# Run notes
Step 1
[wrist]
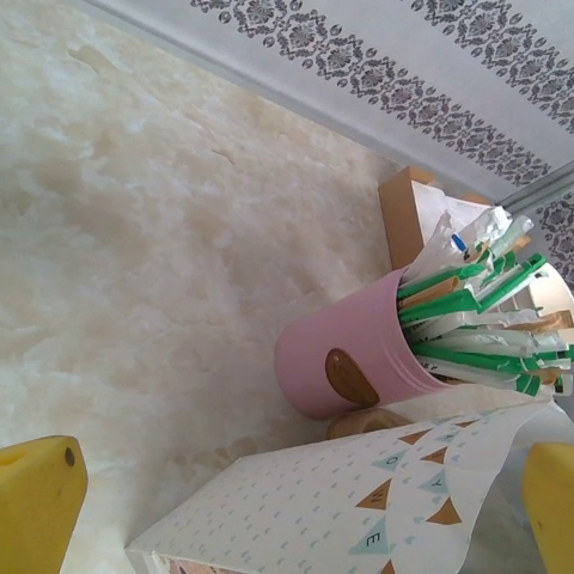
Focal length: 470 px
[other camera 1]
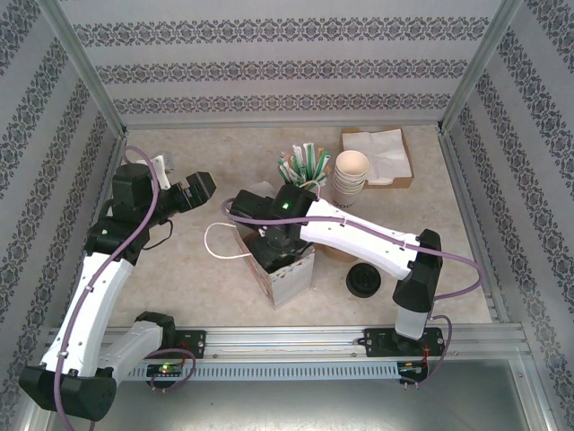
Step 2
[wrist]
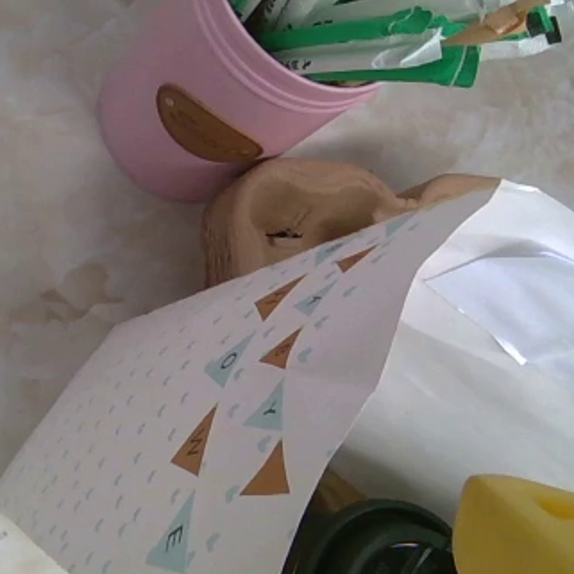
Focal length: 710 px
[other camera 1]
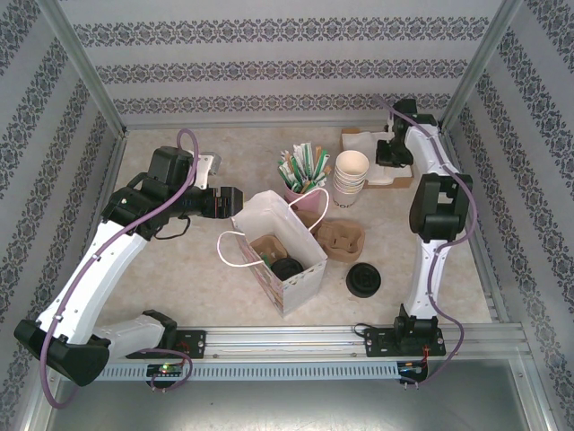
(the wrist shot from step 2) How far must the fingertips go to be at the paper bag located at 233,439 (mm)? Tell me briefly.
50 mm in a straight line.
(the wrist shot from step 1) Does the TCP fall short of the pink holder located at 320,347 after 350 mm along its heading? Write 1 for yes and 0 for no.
0
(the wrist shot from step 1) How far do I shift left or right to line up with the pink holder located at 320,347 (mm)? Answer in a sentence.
It comes to 15 mm right.
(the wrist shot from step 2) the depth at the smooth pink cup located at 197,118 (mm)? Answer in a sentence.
The camera is 329 mm from the smooth pink cup located at 197,118.
